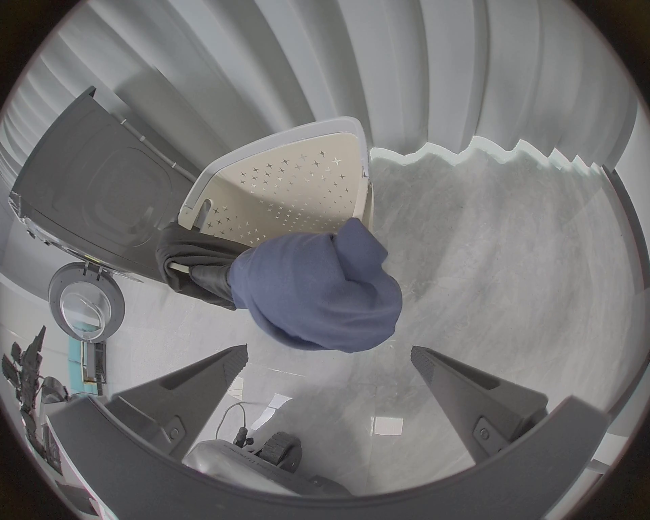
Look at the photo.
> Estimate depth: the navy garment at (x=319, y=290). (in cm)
13.4 cm
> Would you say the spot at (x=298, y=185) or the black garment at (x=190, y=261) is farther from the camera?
The spot at (x=298, y=185)
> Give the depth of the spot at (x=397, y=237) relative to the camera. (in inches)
19.4 in
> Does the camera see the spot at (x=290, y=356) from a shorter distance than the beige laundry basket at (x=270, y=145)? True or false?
False
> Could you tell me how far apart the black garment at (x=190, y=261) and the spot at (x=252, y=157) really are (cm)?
23.7 cm
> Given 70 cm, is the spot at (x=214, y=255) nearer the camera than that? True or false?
True
